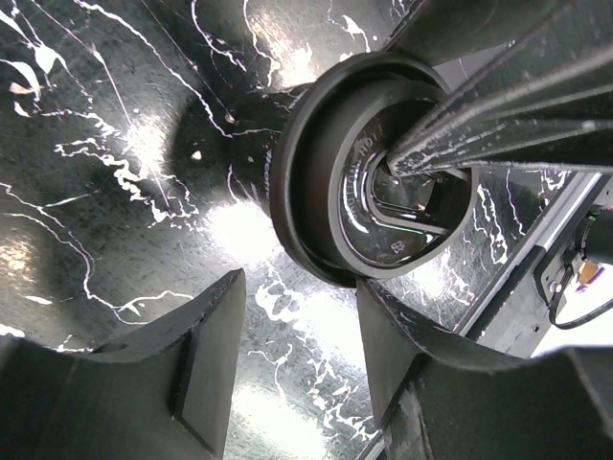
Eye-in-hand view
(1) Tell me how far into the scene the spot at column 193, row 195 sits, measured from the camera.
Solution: Maybe 7.9 inches.
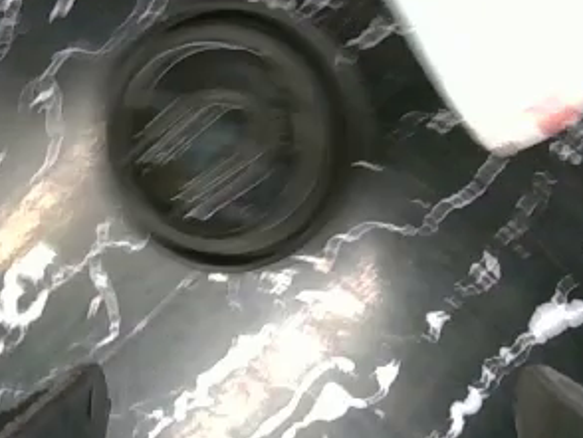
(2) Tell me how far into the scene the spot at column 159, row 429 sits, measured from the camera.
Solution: Maybe 14.9 inches.
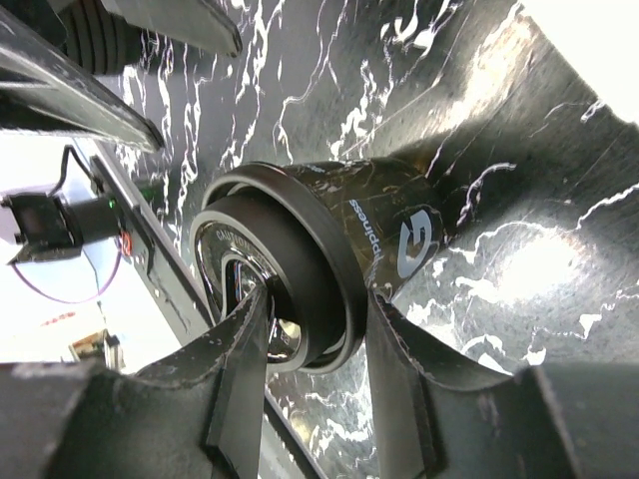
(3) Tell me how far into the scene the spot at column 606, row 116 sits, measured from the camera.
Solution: Maybe 5.6 inches.
